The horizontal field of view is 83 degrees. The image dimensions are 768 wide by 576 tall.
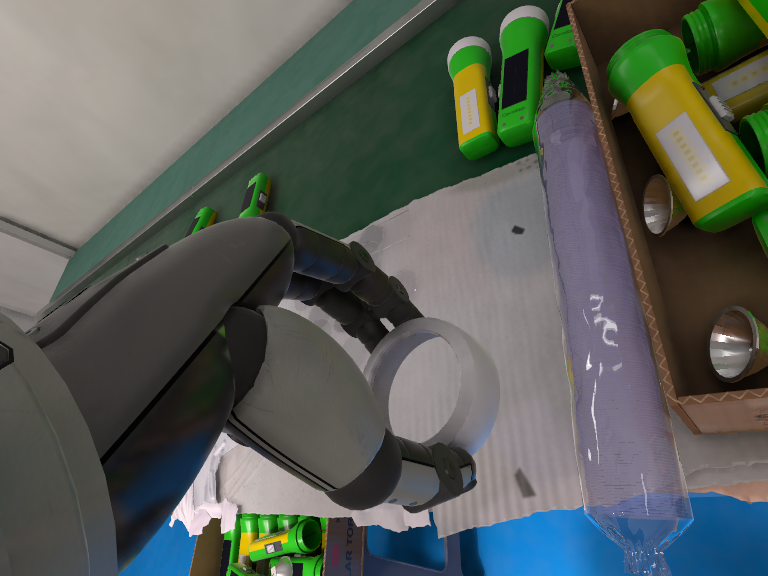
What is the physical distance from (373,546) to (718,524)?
0.815 metres

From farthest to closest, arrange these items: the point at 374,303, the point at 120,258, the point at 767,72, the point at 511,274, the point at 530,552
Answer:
the point at 120,258
the point at 530,552
the point at 511,274
the point at 767,72
the point at 374,303

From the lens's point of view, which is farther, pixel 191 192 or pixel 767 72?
pixel 191 192

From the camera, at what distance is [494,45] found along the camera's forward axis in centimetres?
54.1

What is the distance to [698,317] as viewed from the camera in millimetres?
270

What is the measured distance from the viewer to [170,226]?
3.571 feet

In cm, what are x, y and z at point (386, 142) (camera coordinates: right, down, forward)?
(0.4, -20.4, 60.8)

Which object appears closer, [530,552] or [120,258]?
[530,552]

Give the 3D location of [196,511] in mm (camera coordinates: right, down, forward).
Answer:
(-225, 268, 521)

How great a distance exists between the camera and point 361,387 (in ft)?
0.284

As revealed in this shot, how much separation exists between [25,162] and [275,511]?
1.514m

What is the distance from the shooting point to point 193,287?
7.3 cm

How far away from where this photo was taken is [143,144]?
1.296 metres

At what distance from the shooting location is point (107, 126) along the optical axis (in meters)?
1.242

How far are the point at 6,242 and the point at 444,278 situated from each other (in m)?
2.067

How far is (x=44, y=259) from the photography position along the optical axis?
184.8cm

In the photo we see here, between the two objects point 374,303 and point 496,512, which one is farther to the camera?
point 496,512

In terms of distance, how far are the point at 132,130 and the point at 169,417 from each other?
4.794 feet

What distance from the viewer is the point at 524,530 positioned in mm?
982

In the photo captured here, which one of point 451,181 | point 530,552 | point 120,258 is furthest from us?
point 120,258

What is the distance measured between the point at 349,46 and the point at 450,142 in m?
0.448

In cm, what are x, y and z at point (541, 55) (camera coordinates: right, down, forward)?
(16.3, -24.1, 44.9)

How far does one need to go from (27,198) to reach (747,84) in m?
1.936
